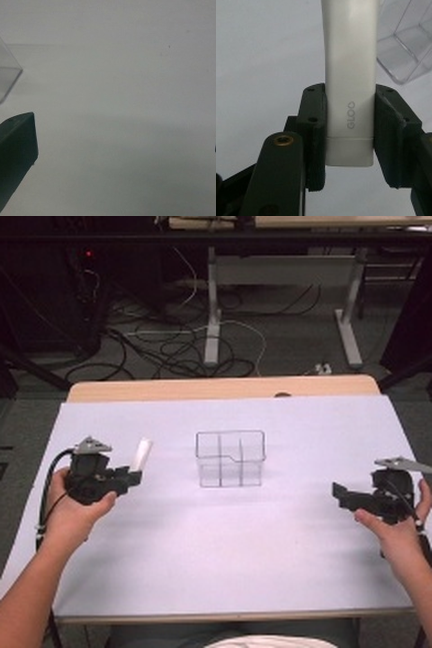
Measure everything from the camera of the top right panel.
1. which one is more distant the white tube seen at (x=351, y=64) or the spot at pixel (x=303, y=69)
The spot at pixel (x=303, y=69)
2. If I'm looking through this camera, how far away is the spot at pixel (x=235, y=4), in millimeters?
Approx. 258 mm
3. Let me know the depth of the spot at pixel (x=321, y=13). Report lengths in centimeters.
Approx. 26.9 cm
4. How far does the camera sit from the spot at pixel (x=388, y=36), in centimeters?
Approx. 21.9 cm
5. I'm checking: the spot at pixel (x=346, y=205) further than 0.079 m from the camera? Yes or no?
Yes
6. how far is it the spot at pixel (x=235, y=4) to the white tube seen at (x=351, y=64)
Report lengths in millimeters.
Approx. 224 mm
